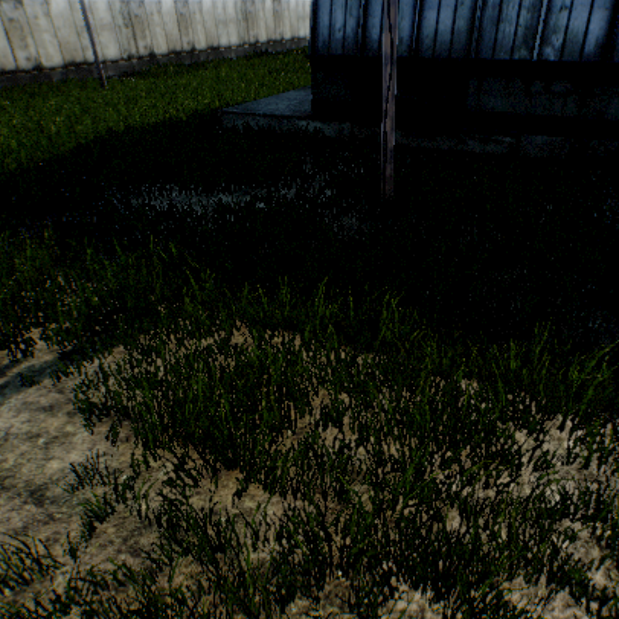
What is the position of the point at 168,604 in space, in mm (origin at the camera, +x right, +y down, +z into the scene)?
(-869, 1866, 3170)

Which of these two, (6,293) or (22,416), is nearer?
(22,416)

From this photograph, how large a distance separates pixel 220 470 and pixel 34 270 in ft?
15.0

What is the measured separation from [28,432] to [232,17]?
122 ft

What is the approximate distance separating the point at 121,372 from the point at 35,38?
25298 mm

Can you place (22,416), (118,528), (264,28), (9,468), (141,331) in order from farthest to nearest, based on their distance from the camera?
1. (264,28)
2. (141,331)
3. (22,416)
4. (9,468)
5. (118,528)

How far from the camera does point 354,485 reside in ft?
11.8

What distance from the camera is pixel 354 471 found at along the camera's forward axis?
13.4 feet

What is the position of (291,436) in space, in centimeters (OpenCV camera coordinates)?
(-13, 116, 447)

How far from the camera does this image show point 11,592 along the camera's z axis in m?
3.48

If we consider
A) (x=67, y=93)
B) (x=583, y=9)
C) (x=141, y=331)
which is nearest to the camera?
(x=141, y=331)

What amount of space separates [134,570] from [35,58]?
27.5m

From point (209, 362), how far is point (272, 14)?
4096 centimetres

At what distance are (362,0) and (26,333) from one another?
10913mm

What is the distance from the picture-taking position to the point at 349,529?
3.47 meters

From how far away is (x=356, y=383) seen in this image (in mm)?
4704

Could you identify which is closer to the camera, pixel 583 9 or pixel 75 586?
pixel 75 586

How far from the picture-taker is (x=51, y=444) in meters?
4.63

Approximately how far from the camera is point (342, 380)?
4.31 m

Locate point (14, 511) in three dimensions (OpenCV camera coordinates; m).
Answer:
(-2.28, 1.58, 4.05)

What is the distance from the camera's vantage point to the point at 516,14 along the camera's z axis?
1060 centimetres

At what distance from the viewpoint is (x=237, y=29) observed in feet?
117

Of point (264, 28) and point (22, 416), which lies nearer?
point (22, 416)
